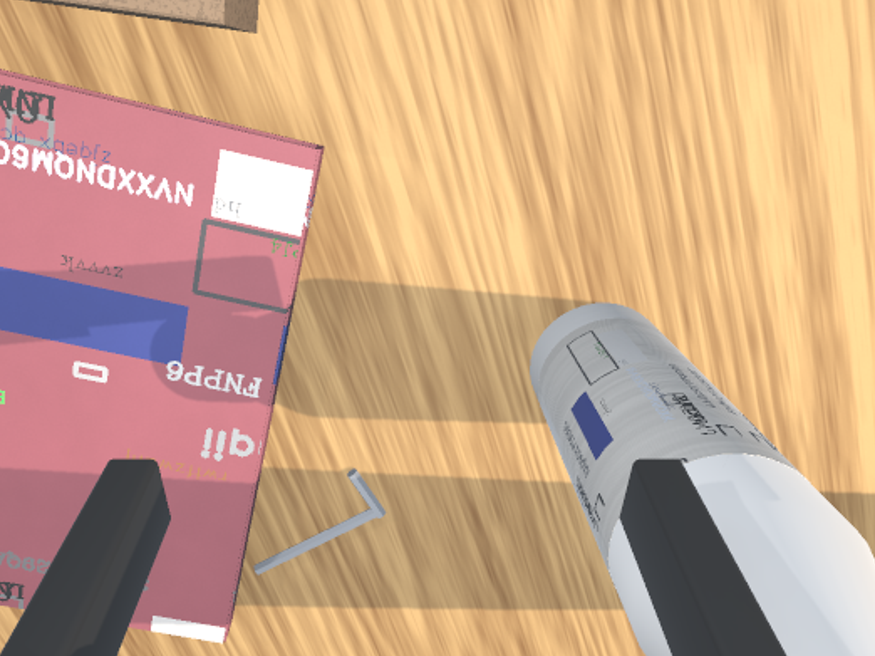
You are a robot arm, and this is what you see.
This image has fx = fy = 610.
Operator: What depth would a depth sensor at the camera report for the bottle?
1. 5.1 in
2. 24.1 in
3. 11.1 in
Robot: 1. 5.1 in
Operator: Does the book lie closer than 10 in to the tips of the claw?
1. Yes
2. No
Robot: 1. Yes
Operator: how to center the jaws on the hex key? left or right, up or down, how much
1. 1.1 in to the left, 4.7 in down
2. 1.1 in to the right, 4.7 in down
3. 1.1 in to the right, 4.7 in up
4. 1.1 in to the left, 4.7 in up
Robot: 1. 1.1 in to the left, 4.7 in down
Operator: Are the gripper fingertips closer than 2 in to pixel (x=510, y=306)?
1. Yes
2. No
Robot: 2. No
Operator: What's the approach-axis offset to the hex key from the fingertips?
1. 3.4 in
2. 1.8 in
Robot: 1. 3.4 in
Operator: The bottle, relative to the gripper: left side or right side?
1. left
2. right
Robot: 2. right
